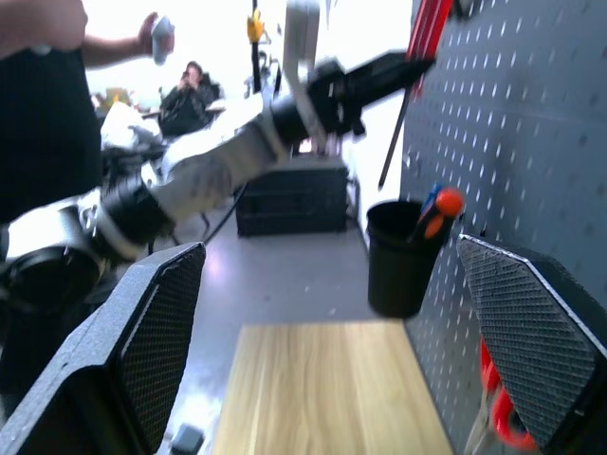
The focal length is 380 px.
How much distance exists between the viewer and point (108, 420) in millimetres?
60

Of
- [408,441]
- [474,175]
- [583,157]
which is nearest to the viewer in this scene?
[583,157]

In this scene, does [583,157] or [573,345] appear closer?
[573,345]

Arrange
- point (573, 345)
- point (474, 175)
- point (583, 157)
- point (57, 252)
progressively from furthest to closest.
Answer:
point (474, 175)
point (57, 252)
point (583, 157)
point (573, 345)

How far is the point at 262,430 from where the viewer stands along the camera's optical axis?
459 millimetres

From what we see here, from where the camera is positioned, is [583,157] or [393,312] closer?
[583,157]

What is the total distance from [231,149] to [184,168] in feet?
0.140

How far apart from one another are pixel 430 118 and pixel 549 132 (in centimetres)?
23.2

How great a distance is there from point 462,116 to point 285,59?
0.219m

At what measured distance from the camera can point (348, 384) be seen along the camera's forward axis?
0.524 metres

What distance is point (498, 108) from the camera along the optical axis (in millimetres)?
327

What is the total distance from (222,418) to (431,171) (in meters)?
0.424

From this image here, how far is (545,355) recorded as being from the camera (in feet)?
0.228

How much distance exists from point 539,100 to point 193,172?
273 mm

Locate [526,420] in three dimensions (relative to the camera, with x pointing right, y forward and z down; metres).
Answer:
(0.047, 0.076, 0.040)

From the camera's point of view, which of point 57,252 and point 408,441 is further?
point 408,441

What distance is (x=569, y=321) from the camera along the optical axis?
63mm

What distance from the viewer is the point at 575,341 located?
62 millimetres

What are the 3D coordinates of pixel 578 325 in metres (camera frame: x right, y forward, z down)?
(0.047, 0.062, 0.017)

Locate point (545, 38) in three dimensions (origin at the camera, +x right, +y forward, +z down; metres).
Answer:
(0.175, 0.263, -0.134)

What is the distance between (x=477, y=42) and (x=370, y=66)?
0.113m

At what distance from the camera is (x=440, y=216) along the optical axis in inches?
13.41

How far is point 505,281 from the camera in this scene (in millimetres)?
83
